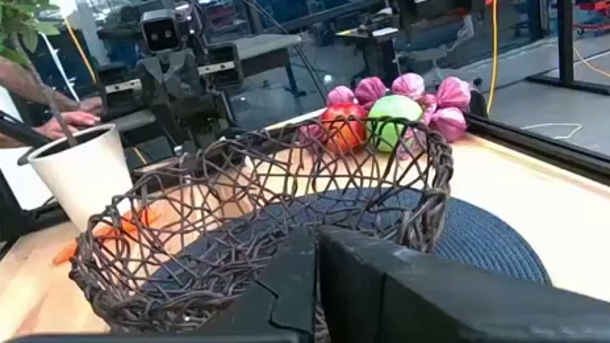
Estimate depth: point (496, 235). Answer: about 0.387 m
How far apart, point to point, are point (544, 83) and point (422, 30)? Answer: about 1.591 m
camera to point (544, 83) distance pls Answer: about 3.595 m
Nearer to camera: point (422, 30), or point (250, 246)? Answer: point (250, 246)
hey which is further back, point (530, 188) or point (0, 157) Answer: point (0, 157)
